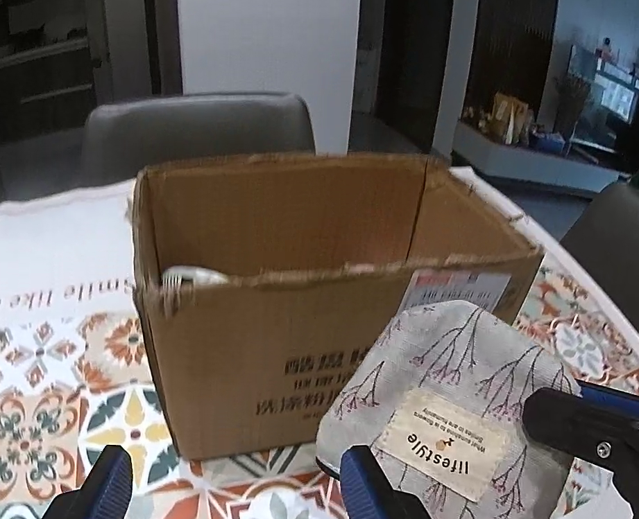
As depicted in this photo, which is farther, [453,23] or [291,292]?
[453,23]

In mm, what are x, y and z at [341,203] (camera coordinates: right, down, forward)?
(18, -45, 342)

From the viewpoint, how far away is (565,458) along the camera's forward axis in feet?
0.410

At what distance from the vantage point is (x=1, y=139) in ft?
8.511

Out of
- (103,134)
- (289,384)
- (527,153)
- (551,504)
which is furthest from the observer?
(527,153)

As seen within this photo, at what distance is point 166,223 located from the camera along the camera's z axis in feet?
0.992

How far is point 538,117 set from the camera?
264.3 cm

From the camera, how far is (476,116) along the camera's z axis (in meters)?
2.388

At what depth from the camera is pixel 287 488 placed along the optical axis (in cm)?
25.1

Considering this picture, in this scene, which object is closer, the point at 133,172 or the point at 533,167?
the point at 133,172

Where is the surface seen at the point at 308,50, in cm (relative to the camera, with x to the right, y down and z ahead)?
(-0.6, -71.2, 133.1)

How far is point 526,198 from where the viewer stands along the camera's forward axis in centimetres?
257.0

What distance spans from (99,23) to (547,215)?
2.542m

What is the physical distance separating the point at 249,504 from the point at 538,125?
9.931ft

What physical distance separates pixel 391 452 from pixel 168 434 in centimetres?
18.9

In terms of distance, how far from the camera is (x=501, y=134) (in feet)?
7.466

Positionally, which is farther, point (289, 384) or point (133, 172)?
point (133, 172)

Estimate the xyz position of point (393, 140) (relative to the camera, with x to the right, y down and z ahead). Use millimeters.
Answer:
(580, -911, 3133)

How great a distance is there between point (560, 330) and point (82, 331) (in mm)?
502

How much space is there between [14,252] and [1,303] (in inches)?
4.01

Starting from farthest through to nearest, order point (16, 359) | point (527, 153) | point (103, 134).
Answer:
point (527, 153) → point (103, 134) → point (16, 359)

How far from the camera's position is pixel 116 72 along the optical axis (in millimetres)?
1328

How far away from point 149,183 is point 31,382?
195mm
